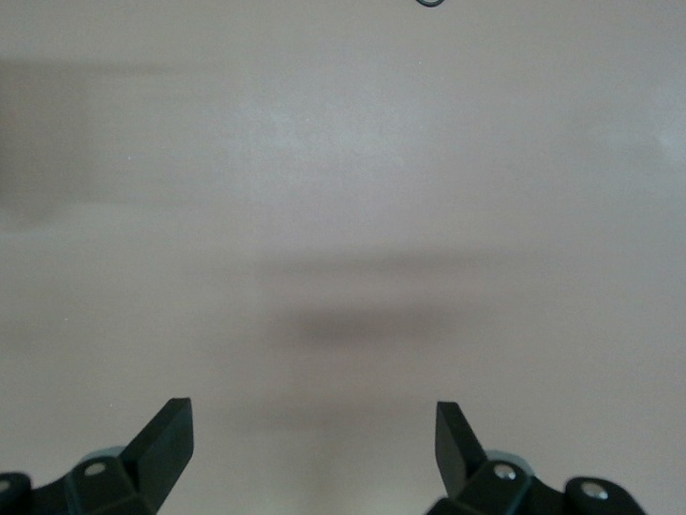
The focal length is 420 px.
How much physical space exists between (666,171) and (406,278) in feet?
1.232

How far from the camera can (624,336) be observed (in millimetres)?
590

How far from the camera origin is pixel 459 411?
14.1 cm

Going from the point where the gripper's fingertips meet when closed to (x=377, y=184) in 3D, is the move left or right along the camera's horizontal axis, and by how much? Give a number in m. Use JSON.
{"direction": "right", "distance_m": 0.053}

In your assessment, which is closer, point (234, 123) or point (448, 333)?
point (234, 123)

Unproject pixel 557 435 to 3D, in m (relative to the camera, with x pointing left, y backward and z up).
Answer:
(-0.317, -0.615, -0.263)

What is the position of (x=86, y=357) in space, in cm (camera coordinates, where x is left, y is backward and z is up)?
(37.2, -59.0, -14.1)

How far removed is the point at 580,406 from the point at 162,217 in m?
0.656

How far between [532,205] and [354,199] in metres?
0.241

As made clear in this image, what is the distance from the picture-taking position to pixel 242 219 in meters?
0.559

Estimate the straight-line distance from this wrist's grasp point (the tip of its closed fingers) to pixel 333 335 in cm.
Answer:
42.5

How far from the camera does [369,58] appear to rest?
1.726 feet

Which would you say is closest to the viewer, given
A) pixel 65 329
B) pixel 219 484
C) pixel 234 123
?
pixel 234 123

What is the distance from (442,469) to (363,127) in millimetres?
468

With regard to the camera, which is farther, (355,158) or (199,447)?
(199,447)

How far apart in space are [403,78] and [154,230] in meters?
0.386

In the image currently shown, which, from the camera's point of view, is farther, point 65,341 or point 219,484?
point 219,484

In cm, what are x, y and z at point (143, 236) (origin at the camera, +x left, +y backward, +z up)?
(27.6, -56.2, 3.1)

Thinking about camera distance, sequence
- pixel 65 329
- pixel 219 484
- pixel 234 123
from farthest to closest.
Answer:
pixel 219 484 → pixel 65 329 → pixel 234 123

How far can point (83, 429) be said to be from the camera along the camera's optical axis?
608 mm

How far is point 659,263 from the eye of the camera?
0.572 metres

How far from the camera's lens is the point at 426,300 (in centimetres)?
57.9

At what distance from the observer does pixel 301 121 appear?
1.766 ft

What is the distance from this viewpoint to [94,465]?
11.7 cm

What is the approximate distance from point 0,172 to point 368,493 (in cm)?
68.8

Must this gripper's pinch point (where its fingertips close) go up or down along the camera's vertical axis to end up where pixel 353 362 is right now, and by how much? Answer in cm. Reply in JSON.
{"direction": "down", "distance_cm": 8.7}

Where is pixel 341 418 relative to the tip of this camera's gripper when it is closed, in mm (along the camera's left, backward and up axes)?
(-4, -444, -175)
